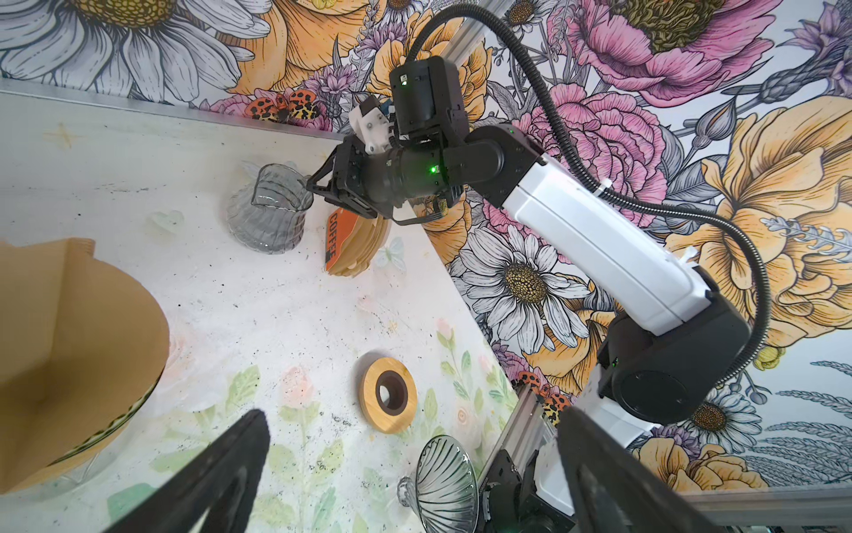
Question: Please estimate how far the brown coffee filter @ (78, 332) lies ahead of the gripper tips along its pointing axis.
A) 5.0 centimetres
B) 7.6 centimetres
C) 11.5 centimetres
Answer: B

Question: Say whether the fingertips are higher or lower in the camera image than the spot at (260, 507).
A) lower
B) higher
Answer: B

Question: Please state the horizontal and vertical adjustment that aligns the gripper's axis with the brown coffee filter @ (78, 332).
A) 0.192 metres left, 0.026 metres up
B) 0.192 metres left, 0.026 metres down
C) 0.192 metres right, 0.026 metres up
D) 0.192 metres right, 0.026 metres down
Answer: B

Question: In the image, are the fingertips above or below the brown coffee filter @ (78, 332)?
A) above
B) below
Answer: B

